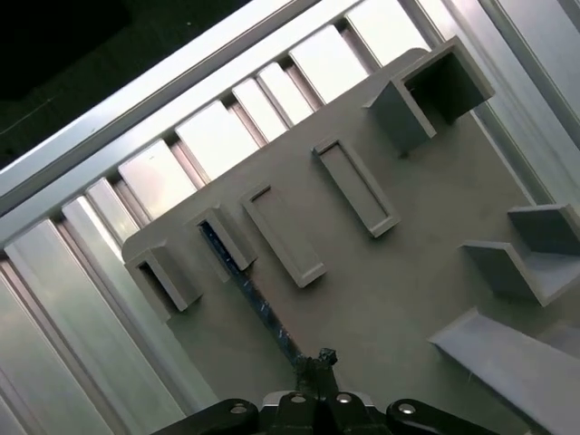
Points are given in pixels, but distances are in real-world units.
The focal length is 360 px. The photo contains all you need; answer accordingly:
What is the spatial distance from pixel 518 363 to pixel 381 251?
81 mm

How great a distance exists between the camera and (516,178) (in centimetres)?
20.8

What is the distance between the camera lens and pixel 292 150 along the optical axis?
0.199 m

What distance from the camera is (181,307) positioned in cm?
17.5

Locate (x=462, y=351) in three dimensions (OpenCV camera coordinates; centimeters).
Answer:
(8.6, 6.4, 17.7)

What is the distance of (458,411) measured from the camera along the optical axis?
0.664ft

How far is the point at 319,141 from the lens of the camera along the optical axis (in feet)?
0.655

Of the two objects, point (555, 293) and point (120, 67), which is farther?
point (120, 67)

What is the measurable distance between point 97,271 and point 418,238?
0.599 ft

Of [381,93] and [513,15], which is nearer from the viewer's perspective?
[381,93]

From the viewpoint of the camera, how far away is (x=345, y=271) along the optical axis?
0.200 m

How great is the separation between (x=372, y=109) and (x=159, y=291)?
148 millimetres

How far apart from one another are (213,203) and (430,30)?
0.162 meters

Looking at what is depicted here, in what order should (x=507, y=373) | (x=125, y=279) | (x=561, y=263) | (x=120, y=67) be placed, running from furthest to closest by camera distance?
(x=120, y=67) → (x=125, y=279) → (x=561, y=263) → (x=507, y=373)

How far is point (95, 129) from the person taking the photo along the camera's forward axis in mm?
203

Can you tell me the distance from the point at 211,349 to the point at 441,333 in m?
0.129

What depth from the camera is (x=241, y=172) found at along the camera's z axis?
7.84 inches

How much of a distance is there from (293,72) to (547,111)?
152mm

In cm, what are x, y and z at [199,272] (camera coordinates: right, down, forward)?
(-4.9, 2.8, 19.9)

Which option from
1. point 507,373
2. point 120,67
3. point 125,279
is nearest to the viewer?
point 507,373

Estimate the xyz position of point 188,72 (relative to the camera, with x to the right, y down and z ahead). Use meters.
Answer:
(-0.057, -0.086, 0.204)

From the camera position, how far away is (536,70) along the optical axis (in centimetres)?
21.0
